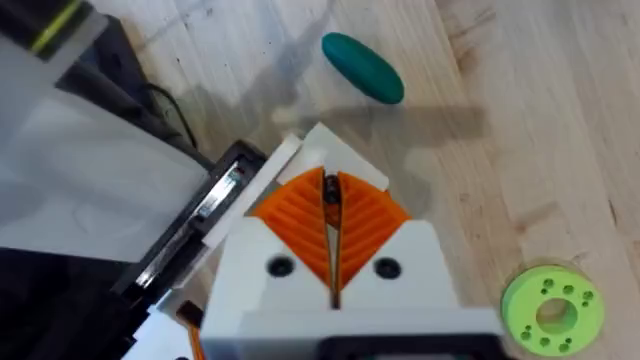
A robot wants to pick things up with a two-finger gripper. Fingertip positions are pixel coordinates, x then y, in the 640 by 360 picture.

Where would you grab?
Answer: [[343, 92], [384, 45]]

